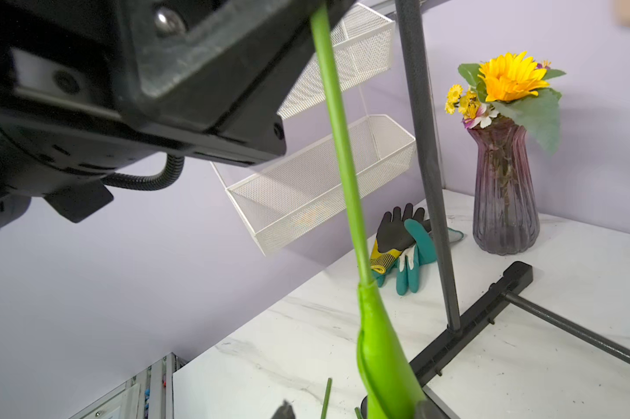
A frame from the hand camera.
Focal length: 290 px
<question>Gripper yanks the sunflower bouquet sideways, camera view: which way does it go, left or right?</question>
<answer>left</answer>
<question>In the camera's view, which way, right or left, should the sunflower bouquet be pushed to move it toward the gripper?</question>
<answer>left</answer>
